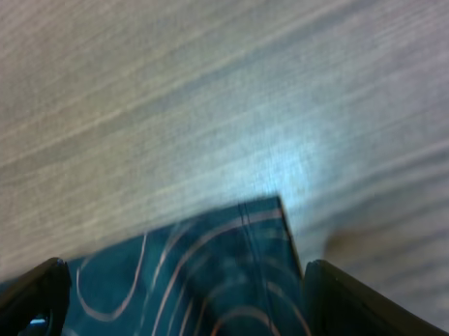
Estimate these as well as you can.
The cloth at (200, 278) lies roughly 0.077 meters from the fingertips.
